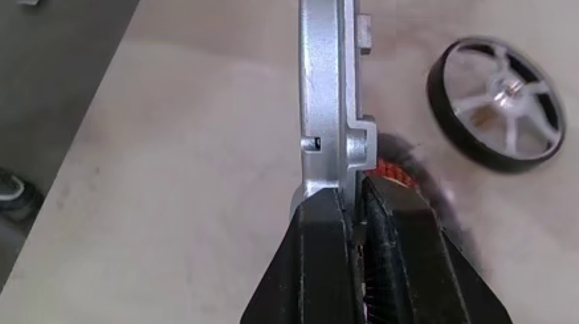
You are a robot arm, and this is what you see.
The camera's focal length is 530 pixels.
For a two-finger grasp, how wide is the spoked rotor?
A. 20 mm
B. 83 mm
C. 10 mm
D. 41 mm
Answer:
B
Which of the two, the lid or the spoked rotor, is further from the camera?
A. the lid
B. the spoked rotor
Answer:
B
